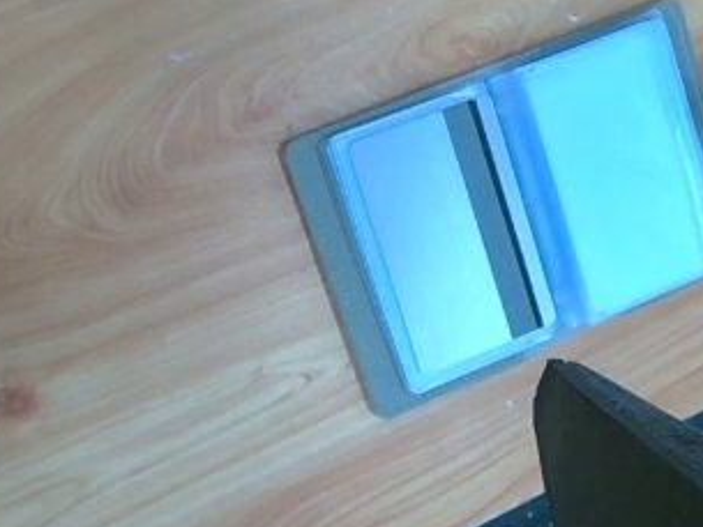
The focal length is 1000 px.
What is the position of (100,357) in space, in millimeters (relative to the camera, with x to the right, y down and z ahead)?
(-84, 31, 325)

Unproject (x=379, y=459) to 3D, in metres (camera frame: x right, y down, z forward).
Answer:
(0.009, 0.070, 0.361)

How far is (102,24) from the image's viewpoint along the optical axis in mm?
315

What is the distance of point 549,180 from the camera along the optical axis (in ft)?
1.170

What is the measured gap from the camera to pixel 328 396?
35.2cm

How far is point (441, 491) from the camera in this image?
370 mm

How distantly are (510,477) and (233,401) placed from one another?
4.37 inches

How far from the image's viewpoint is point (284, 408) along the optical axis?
34.8 centimetres

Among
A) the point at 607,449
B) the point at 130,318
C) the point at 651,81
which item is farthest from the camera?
the point at 651,81

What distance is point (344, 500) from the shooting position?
0.358m

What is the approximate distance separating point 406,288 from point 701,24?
15.4 cm

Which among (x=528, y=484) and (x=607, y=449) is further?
(x=528, y=484)

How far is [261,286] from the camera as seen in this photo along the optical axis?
341 millimetres

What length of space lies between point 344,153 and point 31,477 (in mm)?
150

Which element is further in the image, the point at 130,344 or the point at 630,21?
the point at 630,21

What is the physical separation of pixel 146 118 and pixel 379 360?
0.377 feet

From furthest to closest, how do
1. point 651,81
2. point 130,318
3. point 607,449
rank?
point 651,81 → point 130,318 → point 607,449

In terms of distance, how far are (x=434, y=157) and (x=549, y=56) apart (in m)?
0.055

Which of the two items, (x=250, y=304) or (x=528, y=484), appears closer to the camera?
(x=250, y=304)

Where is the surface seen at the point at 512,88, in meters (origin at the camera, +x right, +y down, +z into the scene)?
(0.055, -0.060, 0.350)

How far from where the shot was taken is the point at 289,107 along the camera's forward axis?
338mm

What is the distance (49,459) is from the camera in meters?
0.323

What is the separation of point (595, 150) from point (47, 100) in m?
0.189
